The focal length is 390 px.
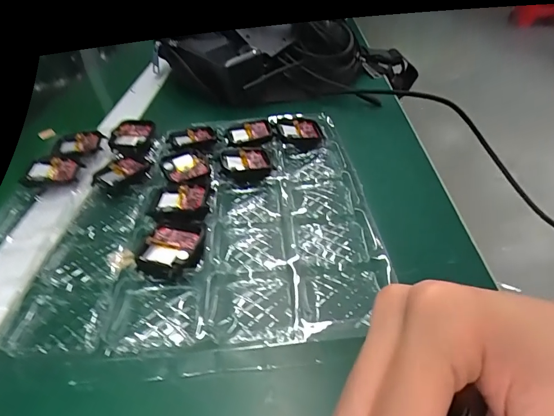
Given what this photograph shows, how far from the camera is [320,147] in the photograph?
0.364 meters

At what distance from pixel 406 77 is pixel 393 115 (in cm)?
11.6

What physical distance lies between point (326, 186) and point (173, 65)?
12.49 inches

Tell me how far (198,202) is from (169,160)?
7.2 centimetres

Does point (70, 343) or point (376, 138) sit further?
point (376, 138)

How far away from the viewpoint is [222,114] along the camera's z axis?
0.492 m

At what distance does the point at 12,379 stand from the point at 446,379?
207 millimetres

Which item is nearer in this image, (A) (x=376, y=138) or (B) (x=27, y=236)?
(B) (x=27, y=236)

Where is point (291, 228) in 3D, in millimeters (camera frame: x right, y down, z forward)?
(10, 14, 276)

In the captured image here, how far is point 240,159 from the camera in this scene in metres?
0.342

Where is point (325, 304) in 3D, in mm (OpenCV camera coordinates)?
(28, 56, 228)

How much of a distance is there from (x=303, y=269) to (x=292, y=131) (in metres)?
0.173

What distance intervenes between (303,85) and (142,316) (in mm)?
350

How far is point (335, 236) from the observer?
27.5 centimetres

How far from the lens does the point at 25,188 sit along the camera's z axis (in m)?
0.326

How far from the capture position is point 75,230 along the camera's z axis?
28.7cm

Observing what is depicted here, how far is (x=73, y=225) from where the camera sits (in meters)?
0.291

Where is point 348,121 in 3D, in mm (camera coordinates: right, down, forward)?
(85, -102, 462)

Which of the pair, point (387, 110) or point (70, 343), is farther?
point (387, 110)

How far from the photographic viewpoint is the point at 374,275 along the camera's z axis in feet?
0.804

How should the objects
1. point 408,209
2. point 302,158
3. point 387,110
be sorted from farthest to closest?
point 408,209 > point 387,110 > point 302,158

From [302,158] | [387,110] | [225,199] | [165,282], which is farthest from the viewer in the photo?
[387,110]

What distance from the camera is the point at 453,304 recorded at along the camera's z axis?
0.136 m
